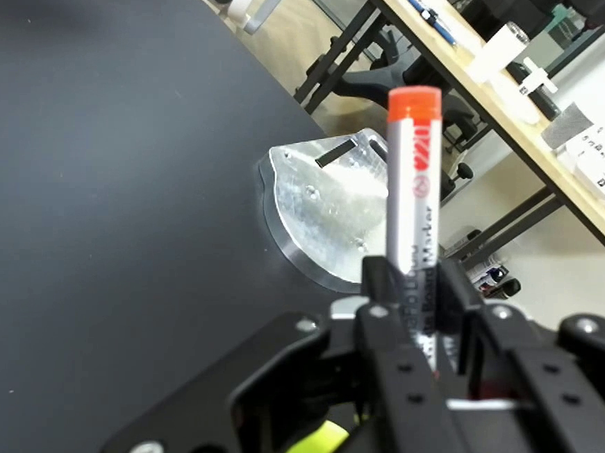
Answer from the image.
(1) How far apart, point to point, are the spot at 3,242 and the spot at 454,100? Give it in cm.
Solution: roughly 253 centimetres
(2) please estimate depth for the spot at 196,281
Give it in cm.
Solution: roughly 38 centimetres
(3) From the camera's point of view, how much farther is the spot at 337,81 than the spot at 3,242? Give it in cm.
Solution: roughly 170 centimetres
(4) between the spot at 295,69 and the spot at 141,251 which is further from camera
Solution: the spot at 295,69
(5) How far does the camera sit from the spot at 337,348? Give it in cm.
Solution: roughly 12 centimetres
(6) I'd like the distance from the camera to the spot at 454,100. Give it in cm.
Solution: roughly 257 centimetres
